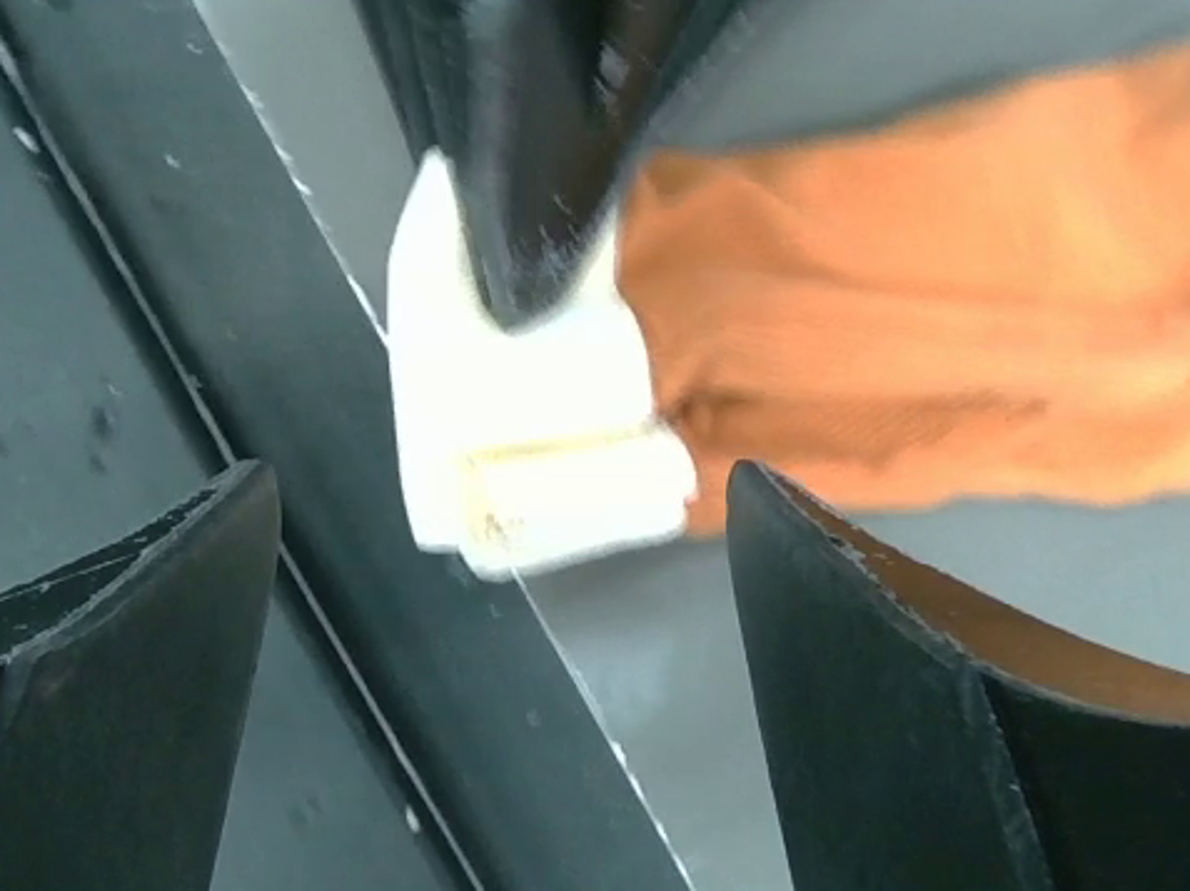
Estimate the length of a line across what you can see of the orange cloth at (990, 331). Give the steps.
Physical span ≈ 8.2 cm
Edges: (965, 100), (1009, 495)
Span in the image = √((1009 − 965)² + (495 − 100)²) = 397 px
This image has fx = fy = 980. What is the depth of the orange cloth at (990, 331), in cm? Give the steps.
Distance = focal length × physical span / span in the image = 980 × 8.2 / 397 = 20.2 cm
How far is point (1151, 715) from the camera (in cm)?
6.1
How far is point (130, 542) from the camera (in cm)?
10.8
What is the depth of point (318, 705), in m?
0.188
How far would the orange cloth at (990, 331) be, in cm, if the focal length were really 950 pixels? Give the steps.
Distance = focal length × physical span / span in the image = 950 × 8.2 / 397 = 19.6 cm
